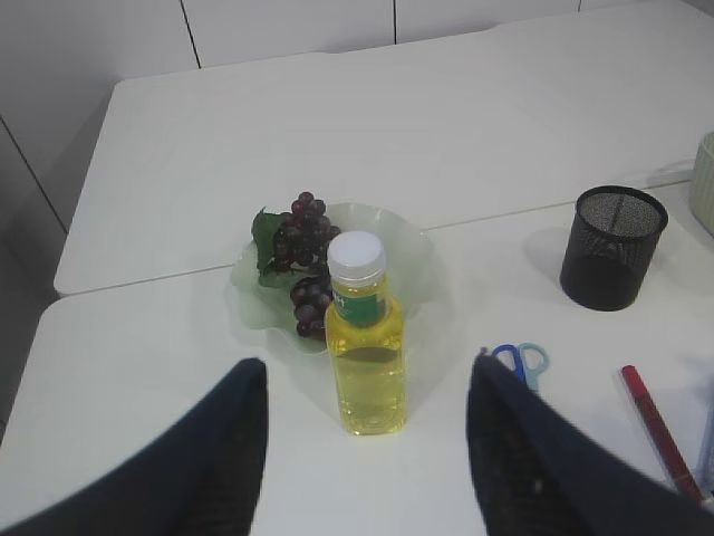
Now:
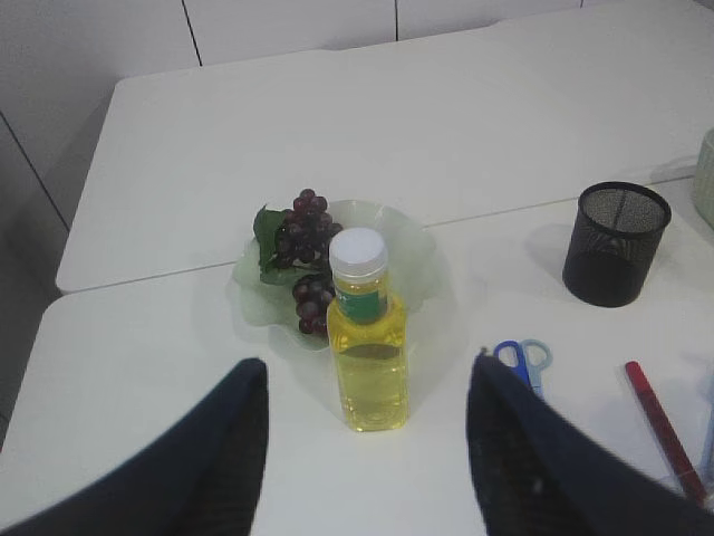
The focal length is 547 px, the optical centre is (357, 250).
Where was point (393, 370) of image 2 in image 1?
[390, 373]
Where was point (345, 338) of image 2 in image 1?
[343, 342]
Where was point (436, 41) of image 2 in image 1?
[435, 45]
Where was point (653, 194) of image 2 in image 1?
[649, 199]
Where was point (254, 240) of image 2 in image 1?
[253, 243]
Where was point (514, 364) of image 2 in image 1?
[512, 368]
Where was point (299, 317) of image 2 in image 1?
[297, 320]
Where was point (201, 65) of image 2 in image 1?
[199, 67]
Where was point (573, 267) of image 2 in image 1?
[571, 271]
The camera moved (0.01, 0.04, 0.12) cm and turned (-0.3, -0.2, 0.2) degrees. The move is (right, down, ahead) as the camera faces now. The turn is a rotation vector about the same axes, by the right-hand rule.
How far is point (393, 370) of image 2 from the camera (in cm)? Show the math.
Same point in image 1: (390, 373)
Lens distortion: small
Without the rotation = (390, 373) rotated by (0.3, 0.2, -0.2) degrees = (392, 370)
Shift in x = 392 − 393 = -1 px, too small to triangulate
Depth ≈ 43.2 cm
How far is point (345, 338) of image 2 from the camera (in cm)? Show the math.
Same point in image 1: (343, 342)
Lens distortion: small
Without the rotation = (343, 342) rotated by (0.3, 0.2, -0.2) degrees = (345, 339)
Shift in y = 339 − 338 = 1 px, too small to triangulate
Depth ≈ 40.7 cm
